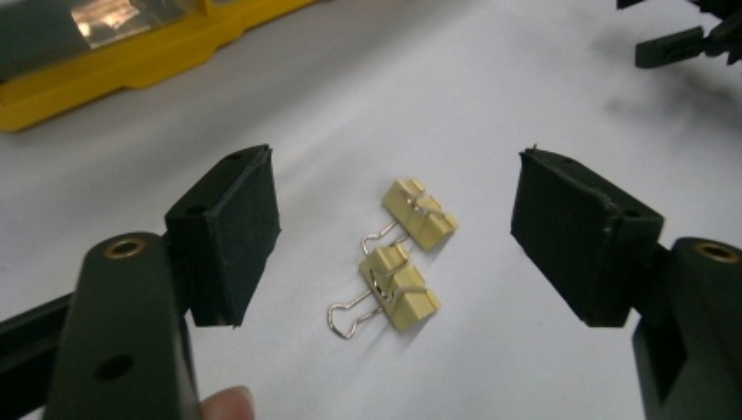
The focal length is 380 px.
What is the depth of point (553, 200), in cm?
9.4
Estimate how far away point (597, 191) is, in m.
0.083
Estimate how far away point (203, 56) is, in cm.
25.2
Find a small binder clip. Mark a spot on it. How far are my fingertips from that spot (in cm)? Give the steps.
Where the fingertips would meet: at (387, 193), depth ≈ 10.8 cm
Small binder clip: at (415, 210), depth ≈ 21.6 cm
Ahead = object depth - fingertip depth = 21.6 - 10.8 = 10.8 cm
Right of the fingertips ≈ 2.1 cm
Down from the fingertips ≈ 0.5 cm
Distance = √(ahead² + right² + down²) = √(10.8² + 2.1² + 0.5²) = 11.0 cm
